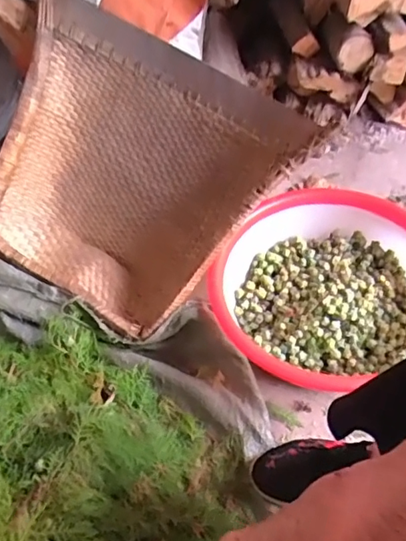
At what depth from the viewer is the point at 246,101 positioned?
0.780m

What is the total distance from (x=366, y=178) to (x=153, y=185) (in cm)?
44.2

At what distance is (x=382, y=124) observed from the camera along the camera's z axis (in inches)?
44.85

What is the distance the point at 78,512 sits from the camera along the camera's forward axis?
0.635 meters

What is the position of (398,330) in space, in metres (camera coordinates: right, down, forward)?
(0.293, 0.090, 0.780)

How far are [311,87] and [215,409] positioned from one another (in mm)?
657

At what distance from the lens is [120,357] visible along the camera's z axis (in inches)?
31.44

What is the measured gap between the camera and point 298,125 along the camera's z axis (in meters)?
0.717

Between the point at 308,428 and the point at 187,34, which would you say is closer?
the point at 308,428

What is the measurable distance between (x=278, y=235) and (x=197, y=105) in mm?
250

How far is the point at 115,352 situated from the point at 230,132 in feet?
1.236

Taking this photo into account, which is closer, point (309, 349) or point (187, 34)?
point (309, 349)

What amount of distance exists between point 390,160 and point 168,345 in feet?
1.964

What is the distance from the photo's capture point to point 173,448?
0.727 m

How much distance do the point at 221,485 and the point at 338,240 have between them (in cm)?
43.7

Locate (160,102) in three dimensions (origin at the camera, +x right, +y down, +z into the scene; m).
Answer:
(-0.067, -0.268, 0.860)

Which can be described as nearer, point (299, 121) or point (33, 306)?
point (299, 121)

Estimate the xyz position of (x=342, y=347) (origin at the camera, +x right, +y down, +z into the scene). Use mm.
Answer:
(206, 114, 768)

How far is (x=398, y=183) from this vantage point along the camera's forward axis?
1018 mm

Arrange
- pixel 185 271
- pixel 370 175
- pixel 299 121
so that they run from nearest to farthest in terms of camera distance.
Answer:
pixel 299 121 → pixel 185 271 → pixel 370 175

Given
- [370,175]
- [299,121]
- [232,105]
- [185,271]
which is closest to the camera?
[299,121]

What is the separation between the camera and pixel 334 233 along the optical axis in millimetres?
891
